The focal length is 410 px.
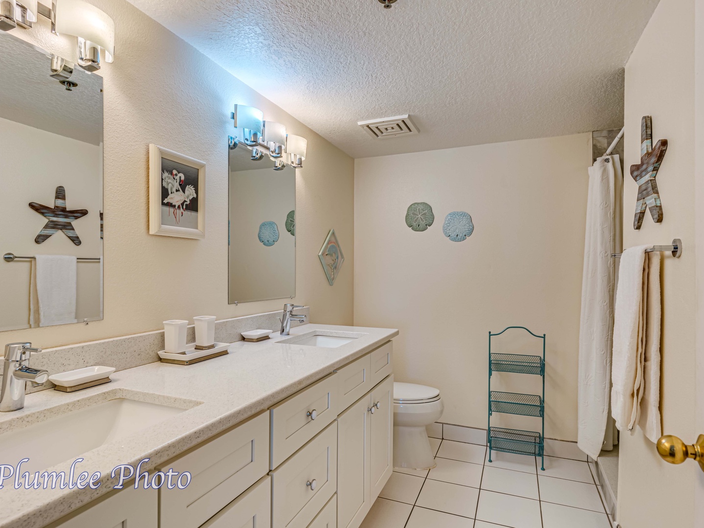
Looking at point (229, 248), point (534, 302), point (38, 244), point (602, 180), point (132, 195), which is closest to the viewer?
point (38, 244)

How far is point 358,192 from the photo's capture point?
347 centimetres

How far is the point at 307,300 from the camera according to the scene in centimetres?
271

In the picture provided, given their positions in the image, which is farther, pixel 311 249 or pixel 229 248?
pixel 311 249

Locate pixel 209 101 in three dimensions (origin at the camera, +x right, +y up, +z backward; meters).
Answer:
(-0.65, 0.74, -1.87)

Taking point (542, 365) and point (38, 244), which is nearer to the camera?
point (38, 244)

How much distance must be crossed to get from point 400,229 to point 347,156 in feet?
2.37

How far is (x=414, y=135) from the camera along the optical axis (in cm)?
288

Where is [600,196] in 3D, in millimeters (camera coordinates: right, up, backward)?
(1426, 390, -2426)

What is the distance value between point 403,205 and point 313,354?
1.94m

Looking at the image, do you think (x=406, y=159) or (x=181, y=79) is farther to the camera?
(x=406, y=159)

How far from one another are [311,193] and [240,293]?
0.96 metres

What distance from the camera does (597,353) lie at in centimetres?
233

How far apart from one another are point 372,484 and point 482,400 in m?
1.37

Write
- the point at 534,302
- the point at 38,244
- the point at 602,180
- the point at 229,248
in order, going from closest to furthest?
the point at 38,244 < the point at 229,248 < the point at 602,180 < the point at 534,302

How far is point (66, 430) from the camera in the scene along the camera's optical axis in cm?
105

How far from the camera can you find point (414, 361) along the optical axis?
10.7 feet

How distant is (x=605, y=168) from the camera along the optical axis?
2.42 m

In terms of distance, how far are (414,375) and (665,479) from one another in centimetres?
199

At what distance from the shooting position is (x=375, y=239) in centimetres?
341

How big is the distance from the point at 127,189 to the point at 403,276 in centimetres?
224

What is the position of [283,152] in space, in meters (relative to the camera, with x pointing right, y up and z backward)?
(-0.37, 0.60, -2.23)

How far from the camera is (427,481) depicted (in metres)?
2.52
